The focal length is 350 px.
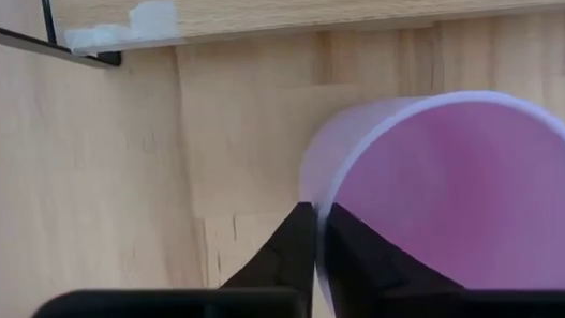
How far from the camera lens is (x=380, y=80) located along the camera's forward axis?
0.595ft

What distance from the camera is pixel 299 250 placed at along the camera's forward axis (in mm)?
73

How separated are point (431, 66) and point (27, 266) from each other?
0.243m

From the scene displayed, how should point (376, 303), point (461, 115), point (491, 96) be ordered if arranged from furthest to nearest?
1. point (461, 115)
2. point (491, 96)
3. point (376, 303)

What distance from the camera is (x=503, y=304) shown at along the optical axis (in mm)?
35

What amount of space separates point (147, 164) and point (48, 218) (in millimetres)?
62

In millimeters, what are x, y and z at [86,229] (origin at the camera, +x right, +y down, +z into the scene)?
(-106, 38, 189)

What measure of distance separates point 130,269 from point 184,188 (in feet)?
0.180

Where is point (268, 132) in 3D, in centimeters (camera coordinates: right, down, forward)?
(-0.7, -1.4, 18.4)

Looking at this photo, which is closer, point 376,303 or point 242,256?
point 376,303

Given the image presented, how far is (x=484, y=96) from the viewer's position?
9.6 centimetres

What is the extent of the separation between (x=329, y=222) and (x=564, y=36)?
18.3 centimetres

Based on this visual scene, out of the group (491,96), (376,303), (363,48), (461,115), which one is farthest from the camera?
(363,48)

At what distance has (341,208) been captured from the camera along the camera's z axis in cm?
10.0

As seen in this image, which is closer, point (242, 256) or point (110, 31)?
point (110, 31)

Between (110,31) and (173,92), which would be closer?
(110,31)

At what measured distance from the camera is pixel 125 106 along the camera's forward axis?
0.181 m

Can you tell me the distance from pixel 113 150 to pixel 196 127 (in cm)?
4.6

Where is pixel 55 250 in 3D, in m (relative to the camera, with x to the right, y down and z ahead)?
(-0.124, 0.050, 0.190)

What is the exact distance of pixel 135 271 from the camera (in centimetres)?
19.2

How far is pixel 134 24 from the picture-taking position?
134mm

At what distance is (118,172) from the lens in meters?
0.186

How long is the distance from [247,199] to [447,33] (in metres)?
0.137
